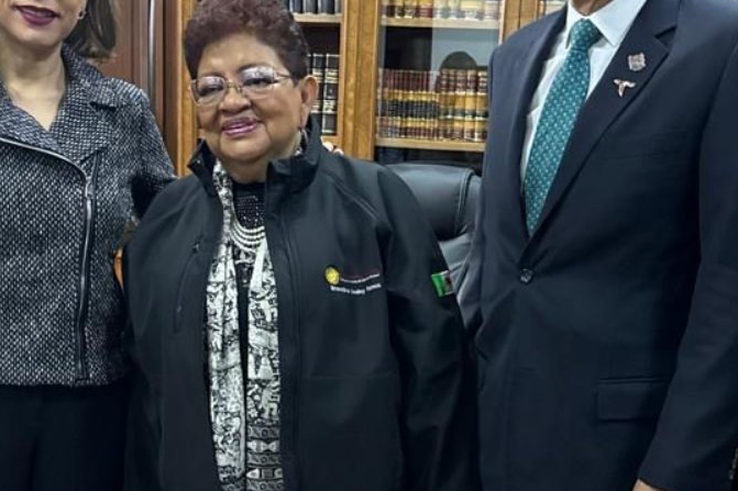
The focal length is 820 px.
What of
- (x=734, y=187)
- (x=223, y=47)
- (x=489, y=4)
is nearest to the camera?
(x=734, y=187)

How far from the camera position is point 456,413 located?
114 cm

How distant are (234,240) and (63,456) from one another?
0.41 m

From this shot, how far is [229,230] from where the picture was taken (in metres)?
1.14

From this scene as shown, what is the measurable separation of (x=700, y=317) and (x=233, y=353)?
0.58 metres

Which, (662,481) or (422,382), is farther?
(422,382)

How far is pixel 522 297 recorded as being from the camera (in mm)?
1053

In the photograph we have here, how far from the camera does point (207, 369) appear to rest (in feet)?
3.67

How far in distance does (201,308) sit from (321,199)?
22 cm

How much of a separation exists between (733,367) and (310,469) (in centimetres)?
53

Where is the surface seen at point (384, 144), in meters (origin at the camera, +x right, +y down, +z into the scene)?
(0.05, -0.34, 2.75)

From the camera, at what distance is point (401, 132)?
9.05 ft

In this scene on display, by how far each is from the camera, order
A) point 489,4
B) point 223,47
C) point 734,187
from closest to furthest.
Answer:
point 734,187
point 223,47
point 489,4

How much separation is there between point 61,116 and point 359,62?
1.57 metres

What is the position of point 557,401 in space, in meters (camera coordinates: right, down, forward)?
(0.23, 0.19, 1.03)

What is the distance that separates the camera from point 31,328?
114cm

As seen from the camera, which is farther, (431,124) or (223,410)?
(431,124)

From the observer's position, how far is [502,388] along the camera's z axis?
108 cm

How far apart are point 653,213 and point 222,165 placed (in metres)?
0.57

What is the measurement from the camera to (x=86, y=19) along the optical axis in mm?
1290

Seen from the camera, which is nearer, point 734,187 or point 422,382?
point 734,187

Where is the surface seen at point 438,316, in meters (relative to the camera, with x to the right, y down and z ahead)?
(0.09, 0.10, 1.13)

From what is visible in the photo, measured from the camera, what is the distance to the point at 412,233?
1.16m
